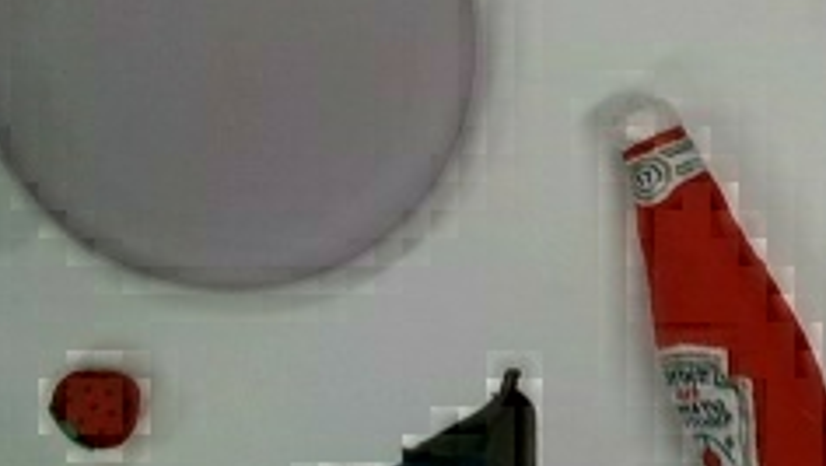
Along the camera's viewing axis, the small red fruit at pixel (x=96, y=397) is 21 in out.
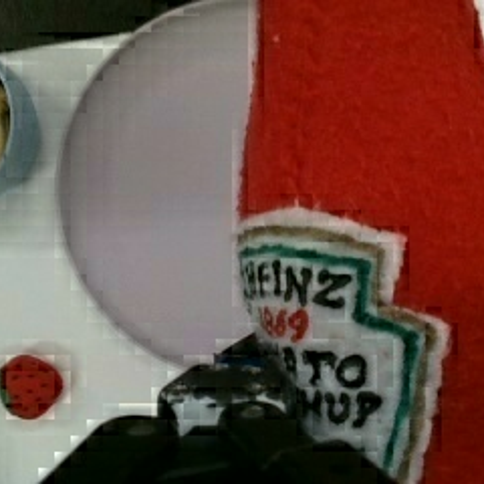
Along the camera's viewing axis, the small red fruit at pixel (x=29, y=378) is 17 in out.
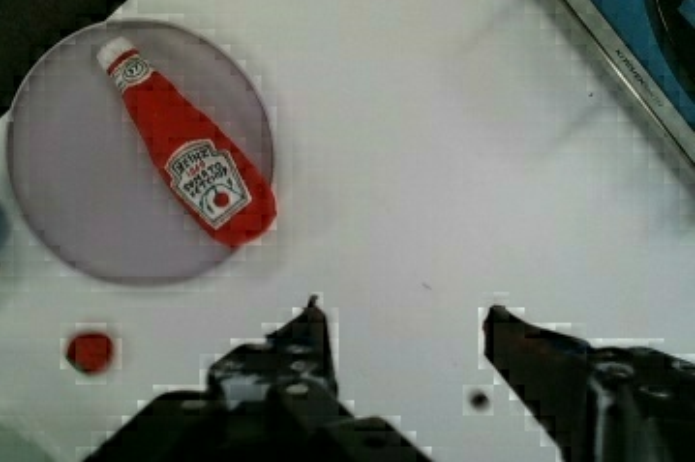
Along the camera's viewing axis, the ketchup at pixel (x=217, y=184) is 20 in out.
